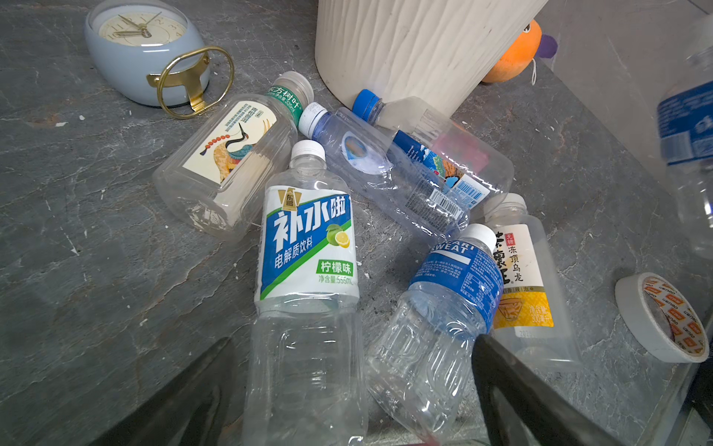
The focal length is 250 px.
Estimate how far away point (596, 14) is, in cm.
53.9
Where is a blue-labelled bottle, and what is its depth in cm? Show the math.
Location: (476, 171)
Opposite edges: (386, 103), (503, 198)
Size in pixels = √((503 − 386)² + (198 − 103)²) = 151 px
Physical size ≈ 14.8 cm
Depth = focal length × physical size ÷ size in pixels = 250 × 14.8 ÷ 151 = 24.5 cm
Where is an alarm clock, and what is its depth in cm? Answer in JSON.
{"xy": [139, 34], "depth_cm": 21.2}
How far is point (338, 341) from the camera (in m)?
0.137
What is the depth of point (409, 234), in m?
0.259
